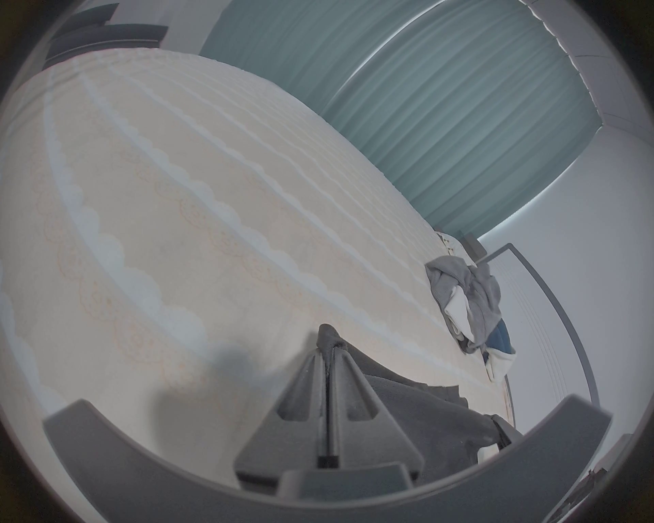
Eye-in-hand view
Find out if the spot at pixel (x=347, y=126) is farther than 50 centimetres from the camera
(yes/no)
Yes
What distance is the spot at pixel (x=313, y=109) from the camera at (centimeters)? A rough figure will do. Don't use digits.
One hundred eleven centimetres
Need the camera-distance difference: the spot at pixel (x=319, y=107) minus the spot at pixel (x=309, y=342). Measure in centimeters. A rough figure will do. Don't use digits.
Ninety-eight centimetres
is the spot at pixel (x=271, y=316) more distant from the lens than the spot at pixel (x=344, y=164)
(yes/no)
No
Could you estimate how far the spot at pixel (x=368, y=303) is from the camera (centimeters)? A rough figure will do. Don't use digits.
Seventeen centimetres
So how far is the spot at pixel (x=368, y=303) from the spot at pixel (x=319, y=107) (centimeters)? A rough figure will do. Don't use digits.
One hundred fifty-four centimetres
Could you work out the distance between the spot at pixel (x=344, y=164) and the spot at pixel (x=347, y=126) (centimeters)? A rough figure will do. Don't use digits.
One hundred five centimetres
